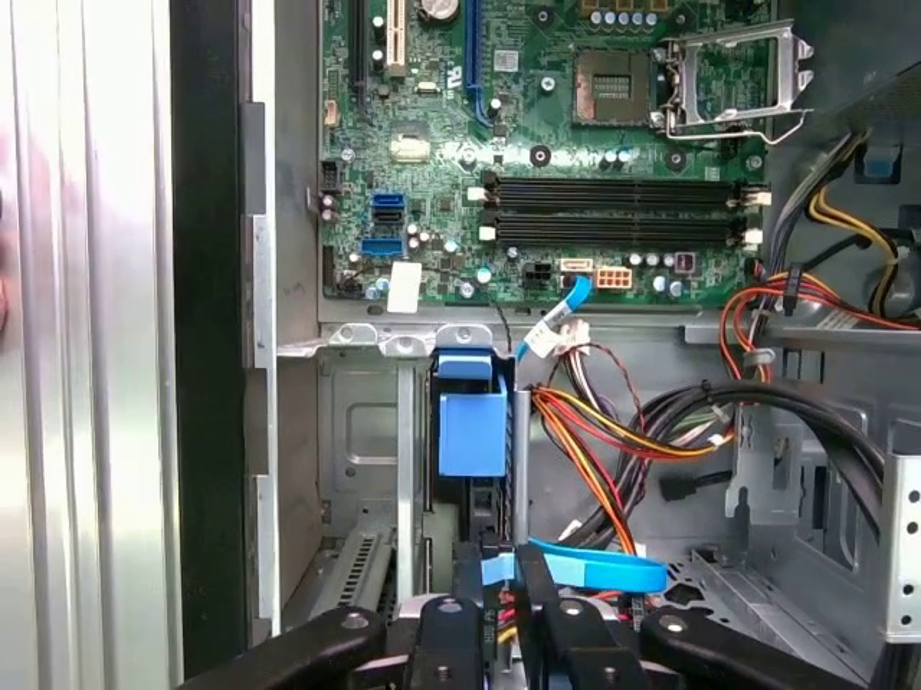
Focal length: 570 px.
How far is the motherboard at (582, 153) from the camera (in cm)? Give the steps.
True size ≈ 24.2 cm
Endpoints: (323, 153), (764, 153)
Size in the image = 764 - 323 = 441 px
Distance from the camera = focal length * true size / size in the image = 570 * 24.2 / 441 = 31.3 cm
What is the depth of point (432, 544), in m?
0.18
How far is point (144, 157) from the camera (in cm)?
32.7
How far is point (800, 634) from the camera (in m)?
0.26
